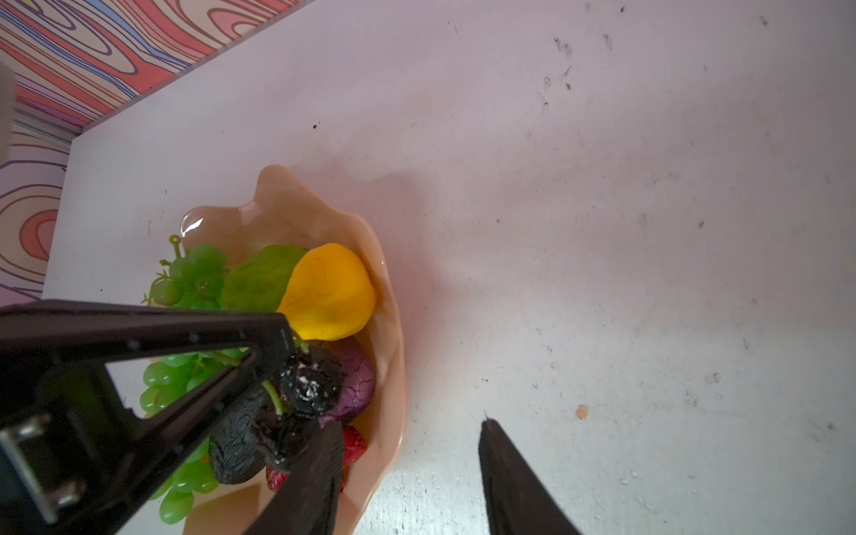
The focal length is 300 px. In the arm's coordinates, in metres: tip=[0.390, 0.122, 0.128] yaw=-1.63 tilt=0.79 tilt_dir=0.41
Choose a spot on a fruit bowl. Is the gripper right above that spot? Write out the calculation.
Fruit bowl: at (286, 216)
Going straight down, the gripper lands at: (482, 385)
Gap right in the image ~ -0.138 m
Gap up in the image ~ 0.118 m
Image right, in the arm's axes = (cos(yaw), sin(yaw)) = (cos(-1.63), sin(-1.63)) = (-0.059, -0.998)
Image up, in the arm's axes = (-sin(yaw), cos(yaw)) = (0.998, -0.059)
Move = gap right * image right + gap up * image up = -0.138 * (-0.059, -0.998) + 0.118 * (0.998, -0.059) = (0.126, 0.131) m
Target = tip + move = (0.390, 0.122) + (0.126, 0.131) = (0.516, 0.253) m
Length of the move = sqrt(0.126**2 + 0.131**2) = 0.182 m
Lined up (within 0.02 m)? 0.182 >= 0.02, so no
